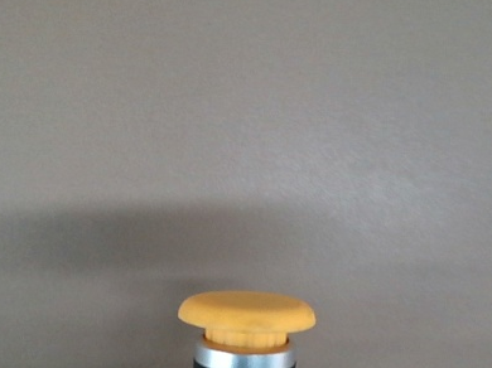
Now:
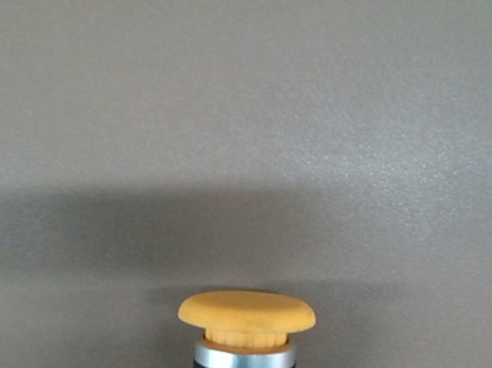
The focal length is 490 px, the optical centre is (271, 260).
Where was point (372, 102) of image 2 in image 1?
[256, 167]
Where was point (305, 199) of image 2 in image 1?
[211, 235]
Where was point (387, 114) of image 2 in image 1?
[267, 175]
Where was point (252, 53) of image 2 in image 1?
[171, 134]
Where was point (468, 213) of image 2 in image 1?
[327, 244]
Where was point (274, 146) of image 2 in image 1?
[188, 199]
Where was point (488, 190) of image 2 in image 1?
[340, 228]
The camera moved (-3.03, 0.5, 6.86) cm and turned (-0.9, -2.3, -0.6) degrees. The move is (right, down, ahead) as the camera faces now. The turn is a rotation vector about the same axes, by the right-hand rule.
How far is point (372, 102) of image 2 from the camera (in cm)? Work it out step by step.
In image 1: (256, 167)
Lens distortion: small
With the camera's turn undone = (256, 167) rotated by (0.9, 2.3, 0.6) degrees = (277, 159)
Parallax in x = 277 − 372 = -95 px
Pixels from centre = 277 − 271 = 6 px
Depth = (focal length × move right − pixels from centre × move ahead) ÷ parallax = (490 × (-3.03) − 6 × 6.86) ÷ (-95) = (-1484.7 − 41.16) ÷ (-95) = -1525.86 ÷ (-95) = 16.1 cm
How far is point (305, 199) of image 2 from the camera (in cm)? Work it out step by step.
In image 1: (211, 235)
Lens distortion: small
With the camera's turn undone = (211, 235) rotated by (0.9, 2.3, 0.6) degrees = (231, 227)
Parallax in x = 231 − 305 = -74 px
Pixels from centre = 231 − 271 = -40 px
Depth = (focal length × move right − pixels from centre × move ahead) ÷ parallax = (490 × (-3.03) − (-40) × 6.86) ÷ (-74) = (-1484.7 − (-274.4)) ÷ (-74) = -1210.3 ÷ (-74) = 16.4 cm
